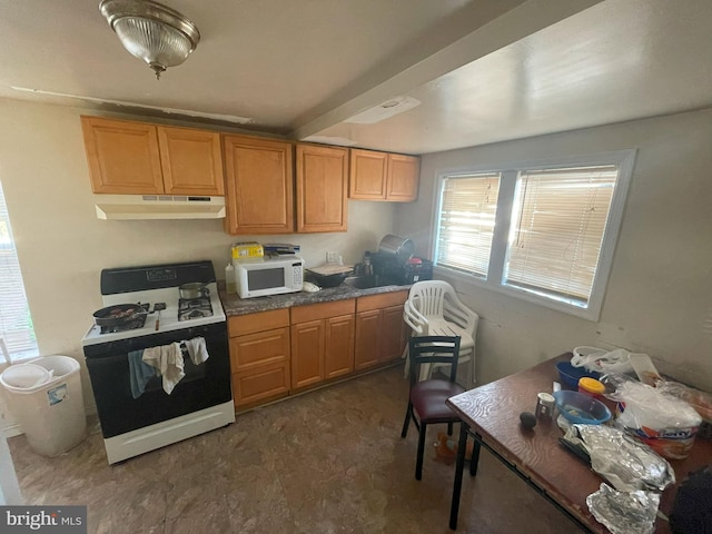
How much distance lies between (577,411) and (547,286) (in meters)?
1.04

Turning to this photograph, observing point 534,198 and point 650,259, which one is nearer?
point 650,259

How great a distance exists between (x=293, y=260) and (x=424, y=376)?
1.62m

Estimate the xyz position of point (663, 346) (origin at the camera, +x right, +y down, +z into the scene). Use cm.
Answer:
(174, 45, 159)

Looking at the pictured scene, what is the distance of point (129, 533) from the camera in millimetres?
1498

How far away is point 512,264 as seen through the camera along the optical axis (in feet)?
7.73

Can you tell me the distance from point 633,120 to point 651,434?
164cm

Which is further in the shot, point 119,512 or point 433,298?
point 433,298

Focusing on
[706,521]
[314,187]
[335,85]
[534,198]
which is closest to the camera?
[706,521]

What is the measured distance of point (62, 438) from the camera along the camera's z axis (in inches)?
76.1

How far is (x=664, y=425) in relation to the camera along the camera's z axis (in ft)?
3.66

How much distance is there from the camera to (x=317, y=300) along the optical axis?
243 centimetres

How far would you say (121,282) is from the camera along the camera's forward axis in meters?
2.14

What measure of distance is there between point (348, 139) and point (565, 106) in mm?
1513

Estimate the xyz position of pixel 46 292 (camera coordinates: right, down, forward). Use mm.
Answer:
(-2245, 181, 2037)

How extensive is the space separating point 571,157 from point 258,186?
7.52 feet

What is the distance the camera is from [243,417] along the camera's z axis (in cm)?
231

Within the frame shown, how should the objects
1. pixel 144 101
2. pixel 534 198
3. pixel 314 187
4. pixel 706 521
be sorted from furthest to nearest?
pixel 314 187 > pixel 534 198 > pixel 144 101 > pixel 706 521

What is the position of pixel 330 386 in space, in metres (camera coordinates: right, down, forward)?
(-0.24, 1.16, 2.73)

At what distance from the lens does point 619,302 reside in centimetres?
175

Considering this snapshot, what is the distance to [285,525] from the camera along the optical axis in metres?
1.55

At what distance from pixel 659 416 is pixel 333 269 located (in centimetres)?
226

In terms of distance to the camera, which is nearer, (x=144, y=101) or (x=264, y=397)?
(x=144, y=101)
